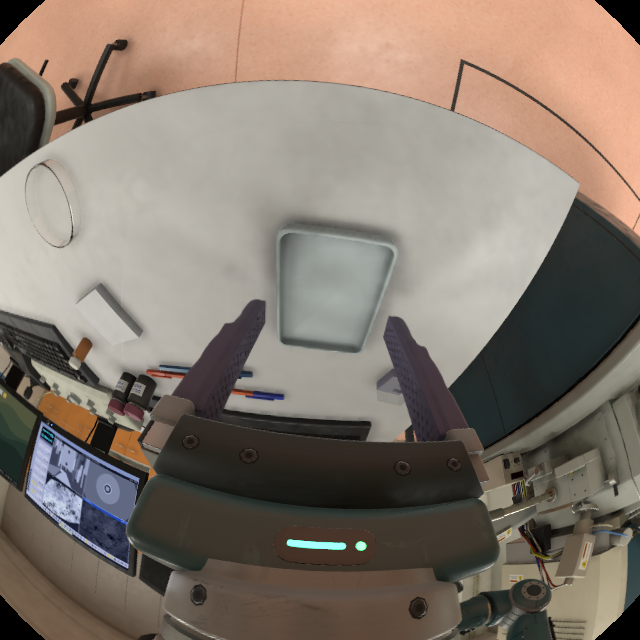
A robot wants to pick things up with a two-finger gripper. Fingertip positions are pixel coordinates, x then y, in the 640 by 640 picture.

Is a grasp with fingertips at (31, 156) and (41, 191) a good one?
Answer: Yes

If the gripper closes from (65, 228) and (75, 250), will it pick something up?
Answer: Yes

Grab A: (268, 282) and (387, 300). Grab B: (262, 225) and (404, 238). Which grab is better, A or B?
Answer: A

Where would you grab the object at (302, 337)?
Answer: [[268, 287], [387, 303]]

